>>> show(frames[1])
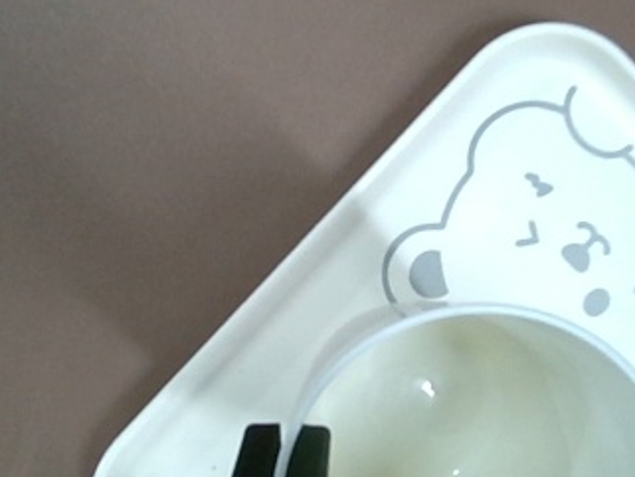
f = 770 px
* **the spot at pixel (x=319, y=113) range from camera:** 23.6 centimetres
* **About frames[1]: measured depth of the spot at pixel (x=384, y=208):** 23.7 centimetres
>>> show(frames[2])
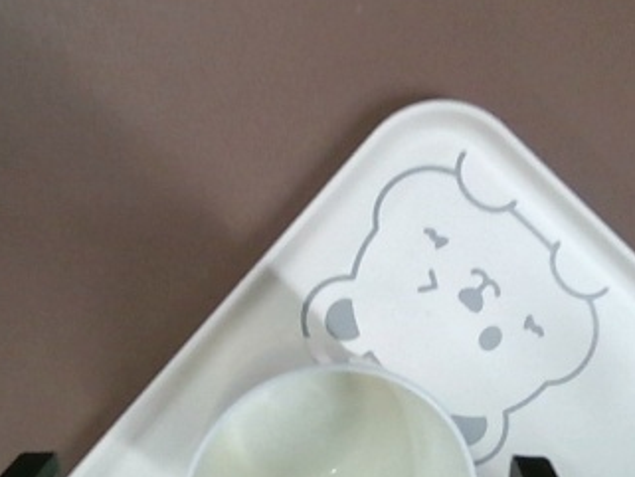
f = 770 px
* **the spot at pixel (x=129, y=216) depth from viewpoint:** 26.6 centimetres
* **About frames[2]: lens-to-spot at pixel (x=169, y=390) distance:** 26.6 centimetres
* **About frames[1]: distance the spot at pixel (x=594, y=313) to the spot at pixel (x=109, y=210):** 15.6 centimetres
